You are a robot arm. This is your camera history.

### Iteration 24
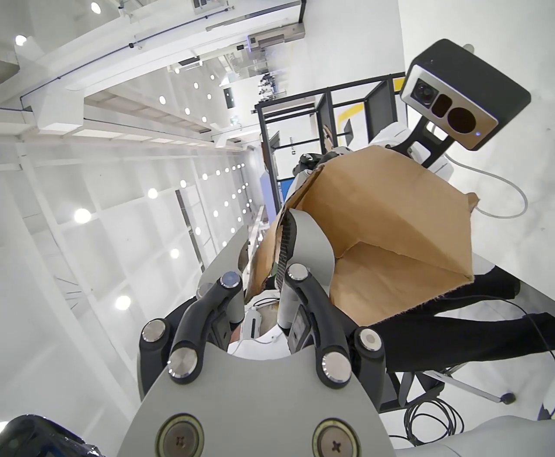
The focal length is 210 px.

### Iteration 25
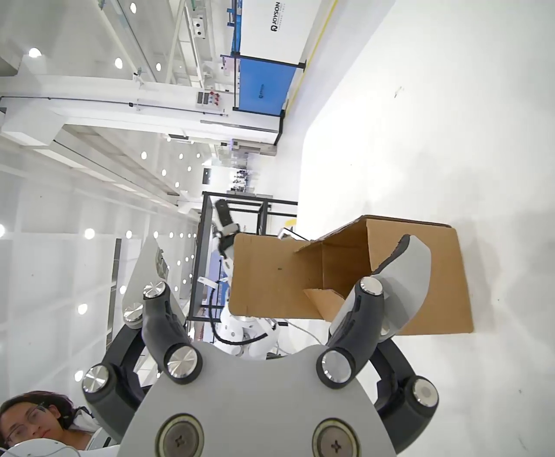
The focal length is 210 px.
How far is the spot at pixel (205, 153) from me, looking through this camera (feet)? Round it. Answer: About 20 ft.
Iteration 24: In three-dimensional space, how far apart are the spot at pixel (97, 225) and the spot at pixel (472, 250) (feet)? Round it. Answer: ~15 ft
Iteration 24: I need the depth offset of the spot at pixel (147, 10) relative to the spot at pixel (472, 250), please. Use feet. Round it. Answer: by 8 ft
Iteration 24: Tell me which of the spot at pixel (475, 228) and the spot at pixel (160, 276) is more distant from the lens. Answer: That would be the spot at pixel (160, 276).
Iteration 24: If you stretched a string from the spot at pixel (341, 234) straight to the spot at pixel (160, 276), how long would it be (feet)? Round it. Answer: Estimated: 16 ft.
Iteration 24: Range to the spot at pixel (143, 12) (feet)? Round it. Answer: Estimated at 9 ft.
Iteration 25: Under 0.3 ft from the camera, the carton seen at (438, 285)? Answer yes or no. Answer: no
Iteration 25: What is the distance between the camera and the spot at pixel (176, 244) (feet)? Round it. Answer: Looks like 20 ft.
